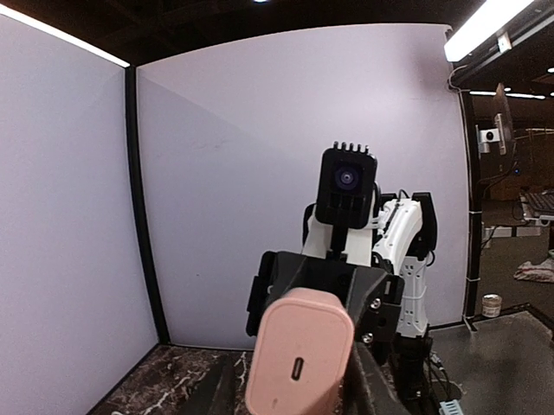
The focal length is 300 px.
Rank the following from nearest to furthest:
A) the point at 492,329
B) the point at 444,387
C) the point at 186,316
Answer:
the point at 444,387
the point at 492,329
the point at 186,316

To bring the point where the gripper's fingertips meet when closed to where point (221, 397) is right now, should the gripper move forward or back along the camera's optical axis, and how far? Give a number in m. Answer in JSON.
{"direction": "back", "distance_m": 0.028}

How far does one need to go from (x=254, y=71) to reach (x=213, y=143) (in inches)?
9.62

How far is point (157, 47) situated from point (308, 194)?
9.955 ft

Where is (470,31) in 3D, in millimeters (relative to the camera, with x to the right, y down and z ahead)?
(414, -366, 439)

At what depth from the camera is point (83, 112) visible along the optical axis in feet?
2.194

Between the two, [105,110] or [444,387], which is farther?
[105,110]

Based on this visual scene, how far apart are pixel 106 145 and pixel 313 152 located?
1.973 ft

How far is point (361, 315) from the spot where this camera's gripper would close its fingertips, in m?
0.047

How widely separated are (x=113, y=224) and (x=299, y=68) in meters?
0.699

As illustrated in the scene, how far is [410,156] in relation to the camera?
2.444 feet

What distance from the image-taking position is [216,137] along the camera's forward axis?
33.26 inches

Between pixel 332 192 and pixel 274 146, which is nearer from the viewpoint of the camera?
pixel 332 192

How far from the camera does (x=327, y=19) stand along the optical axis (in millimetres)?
2514

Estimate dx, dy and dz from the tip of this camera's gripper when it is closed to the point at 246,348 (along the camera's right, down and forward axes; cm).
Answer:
(-8.0, 40.4, 80.5)

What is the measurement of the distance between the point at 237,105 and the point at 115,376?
85.9 cm

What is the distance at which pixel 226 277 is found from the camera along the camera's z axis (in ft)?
2.926

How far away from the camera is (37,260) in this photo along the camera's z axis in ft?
1.647

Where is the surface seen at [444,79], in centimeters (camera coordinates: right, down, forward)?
(49.7, -36.7, 69.1)

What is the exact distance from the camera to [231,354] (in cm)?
81.4

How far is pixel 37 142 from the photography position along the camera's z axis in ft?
1.695

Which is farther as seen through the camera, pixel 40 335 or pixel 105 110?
pixel 105 110

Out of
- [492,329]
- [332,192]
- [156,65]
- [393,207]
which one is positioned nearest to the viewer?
[332,192]

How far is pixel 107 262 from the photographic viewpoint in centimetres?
74.2

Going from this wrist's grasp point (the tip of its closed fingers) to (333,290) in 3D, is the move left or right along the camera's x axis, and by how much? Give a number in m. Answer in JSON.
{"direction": "right", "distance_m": 0.038}

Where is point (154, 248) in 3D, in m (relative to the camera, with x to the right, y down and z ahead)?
(-0.384, 0.133, 0.933)

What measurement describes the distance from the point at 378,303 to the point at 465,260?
0.787 m
